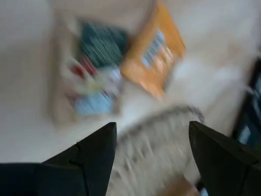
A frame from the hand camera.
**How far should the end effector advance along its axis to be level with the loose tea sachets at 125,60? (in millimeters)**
The loose tea sachets at 125,60: 46mm.

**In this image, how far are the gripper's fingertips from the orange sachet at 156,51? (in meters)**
About 0.082m straight-line.

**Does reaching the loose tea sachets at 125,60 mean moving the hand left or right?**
Left, as far as I can tell.

